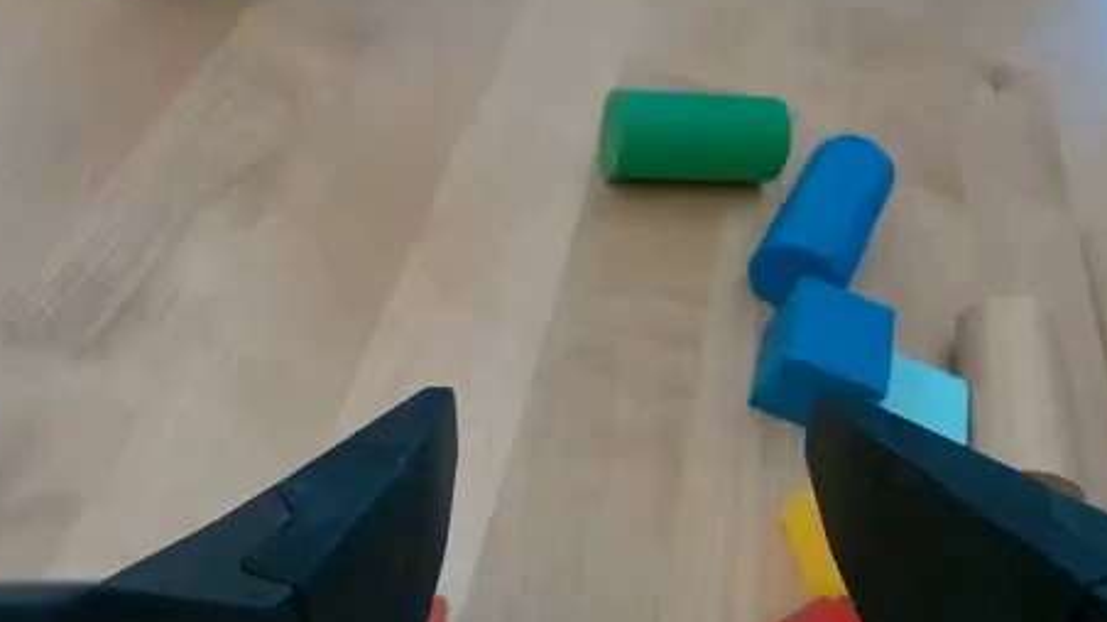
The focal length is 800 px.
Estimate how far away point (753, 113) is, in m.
0.269
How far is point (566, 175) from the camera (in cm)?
27.6
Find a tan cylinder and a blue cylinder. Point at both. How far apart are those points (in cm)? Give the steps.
Tan cylinder: pixel (1005, 353), depth ≈ 23.2 cm
Blue cylinder: pixel (821, 231), depth ≈ 24.2 cm
Difference across the image ≈ 6.3 cm
Depth difference = 24.2 - 23.2 = 1.0 cm
Straight-line distance = √(difference across the image² + depth difference²) = √(6.3² + 1.0²) = 6.4 cm
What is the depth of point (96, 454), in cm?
19.5
